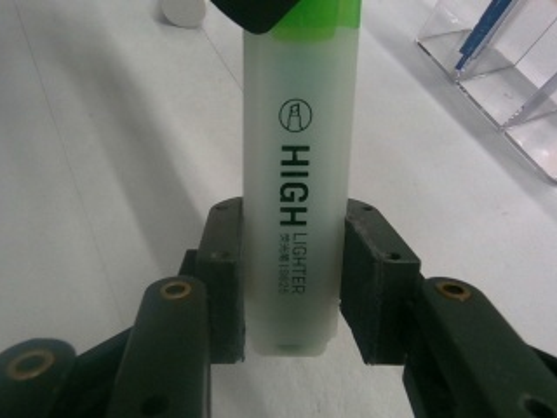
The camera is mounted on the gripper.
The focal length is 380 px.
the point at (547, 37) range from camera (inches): 7.4
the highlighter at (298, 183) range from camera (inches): 3.2
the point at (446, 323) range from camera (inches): 2.5
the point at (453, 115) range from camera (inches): 8.8
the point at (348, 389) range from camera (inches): 5.3
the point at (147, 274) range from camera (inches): 5.5
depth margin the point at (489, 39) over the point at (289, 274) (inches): 4.9
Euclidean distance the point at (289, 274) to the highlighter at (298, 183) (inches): 0.8
